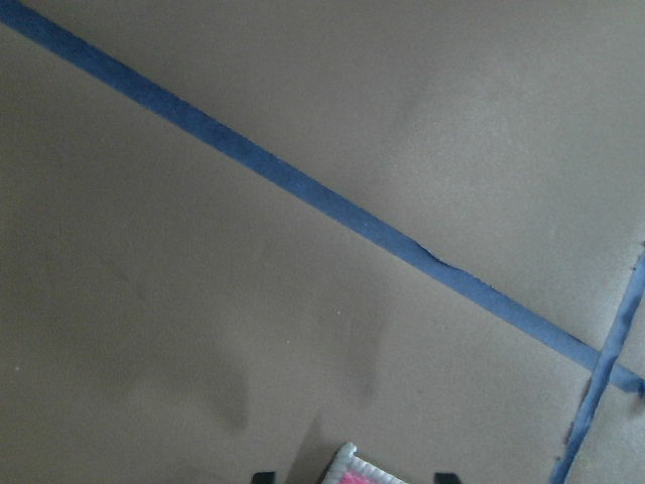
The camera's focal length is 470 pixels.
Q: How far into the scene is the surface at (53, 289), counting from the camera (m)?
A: 0.169 meters
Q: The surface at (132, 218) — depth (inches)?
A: 7.0 inches
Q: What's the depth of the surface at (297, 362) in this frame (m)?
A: 0.189 meters
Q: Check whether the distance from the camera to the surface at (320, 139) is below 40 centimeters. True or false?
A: True
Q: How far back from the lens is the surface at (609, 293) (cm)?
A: 22.8 centimeters
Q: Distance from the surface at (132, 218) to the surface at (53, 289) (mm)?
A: 37 millimeters
